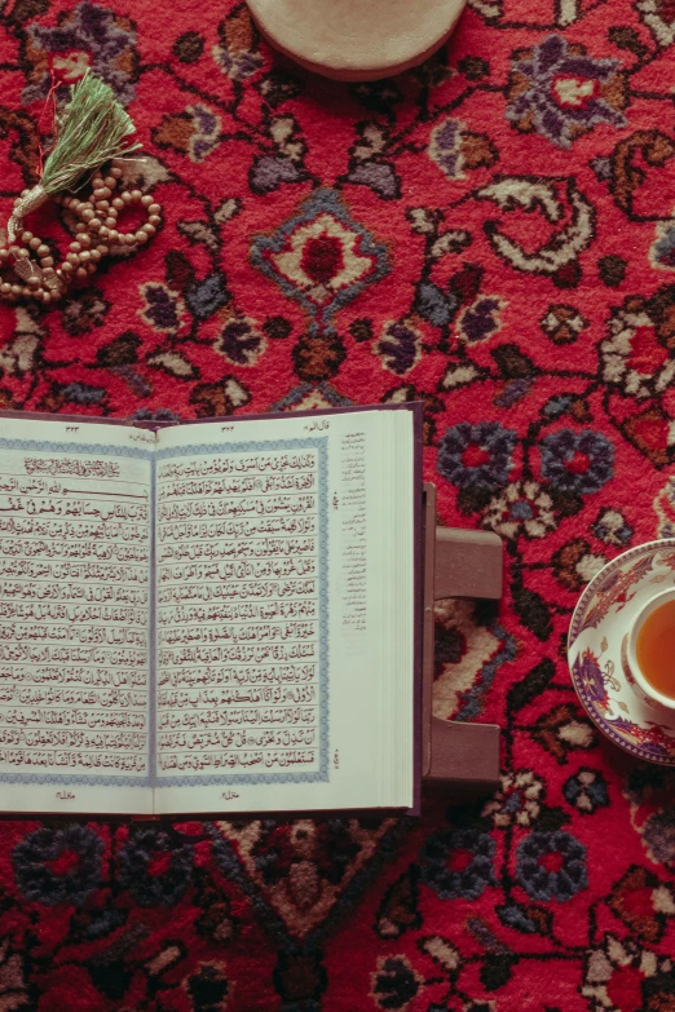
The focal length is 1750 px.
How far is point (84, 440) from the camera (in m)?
1.03
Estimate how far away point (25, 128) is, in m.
1.26
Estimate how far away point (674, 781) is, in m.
1.18
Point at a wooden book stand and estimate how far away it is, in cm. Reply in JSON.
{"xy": [442, 580], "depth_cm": 115.5}
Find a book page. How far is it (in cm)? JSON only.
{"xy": [272, 618], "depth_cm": 102.0}
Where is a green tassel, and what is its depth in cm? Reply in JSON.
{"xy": [79, 145], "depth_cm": 122.8}
